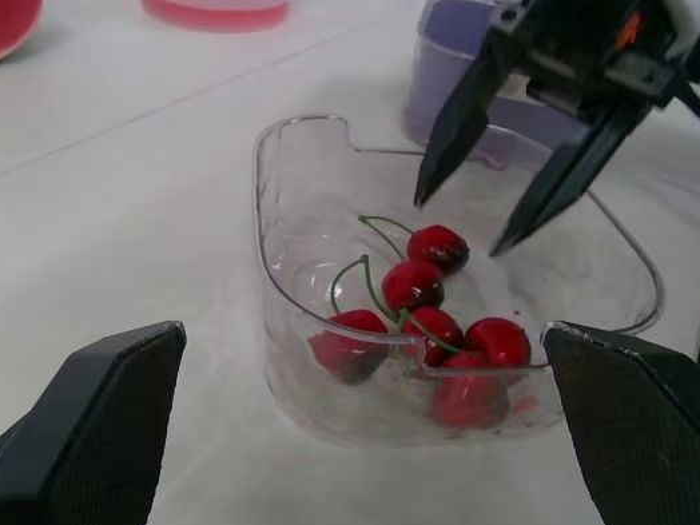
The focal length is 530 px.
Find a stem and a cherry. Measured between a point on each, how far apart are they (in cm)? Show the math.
Stem: at (364, 219), depth ≈ 30.6 cm
Cherry: at (438, 246), depth ≈ 27.8 cm
Difference across the image ≈ 4.1 cm
Depth difference = 30.6 - 27.8 = 2.8 cm
Straight-line distance = sqrt(difference across the image^2 + depth difference^2) = sqrt(4.1^2 + 2.8^2) = 5.0 cm
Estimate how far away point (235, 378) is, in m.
0.223
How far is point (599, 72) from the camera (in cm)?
18.9
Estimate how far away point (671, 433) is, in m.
0.066
